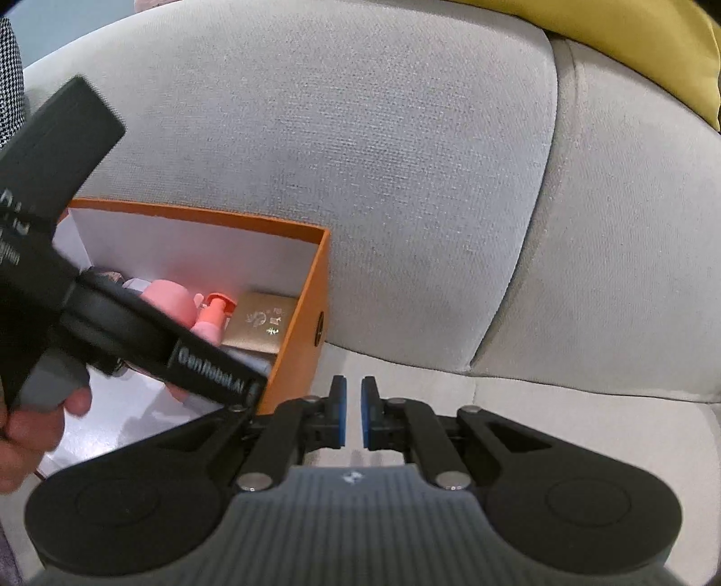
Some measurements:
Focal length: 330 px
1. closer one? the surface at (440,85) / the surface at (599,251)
the surface at (440,85)
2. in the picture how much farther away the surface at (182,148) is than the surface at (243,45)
42 mm
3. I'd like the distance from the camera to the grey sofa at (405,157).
212 mm
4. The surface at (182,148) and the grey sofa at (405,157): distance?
174 mm
